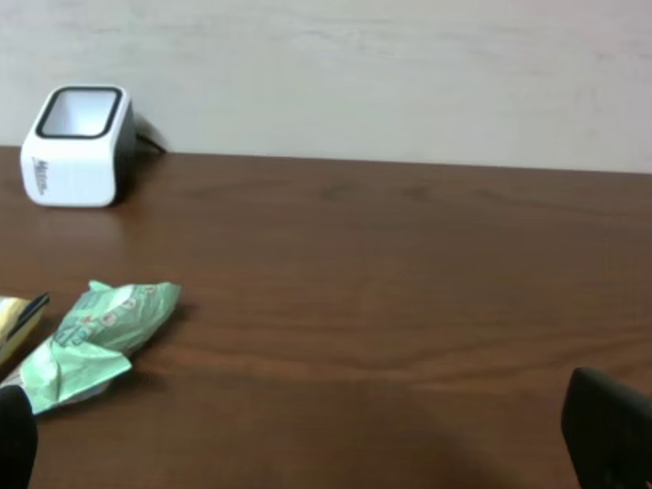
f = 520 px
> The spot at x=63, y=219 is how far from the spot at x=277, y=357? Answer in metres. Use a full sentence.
Going straight from the spot at x=277, y=357 to the spot at x=63, y=219 covers 0.260 meters.
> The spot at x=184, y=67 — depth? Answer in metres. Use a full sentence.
From the look of it, the spot at x=184, y=67 is 0.541 meters from the camera.
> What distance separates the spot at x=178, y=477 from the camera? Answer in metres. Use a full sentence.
The distance between the camera and the spot at x=178, y=477 comes out to 0.255 meters.
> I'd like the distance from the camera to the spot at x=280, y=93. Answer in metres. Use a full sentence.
The spot at x=280, y=93 is at a depth of 0.555 meters.
